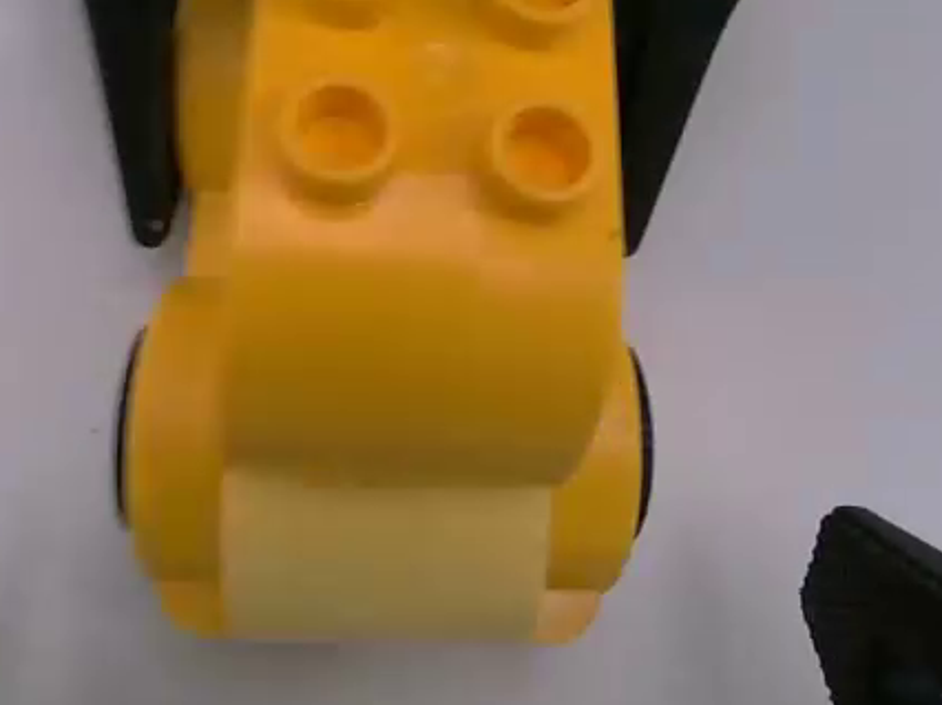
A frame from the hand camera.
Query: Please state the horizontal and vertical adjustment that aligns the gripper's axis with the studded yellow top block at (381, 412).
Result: Left 0.001 meters; up 0.029 meters.
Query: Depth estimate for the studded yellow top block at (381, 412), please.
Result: 0.072 meters.
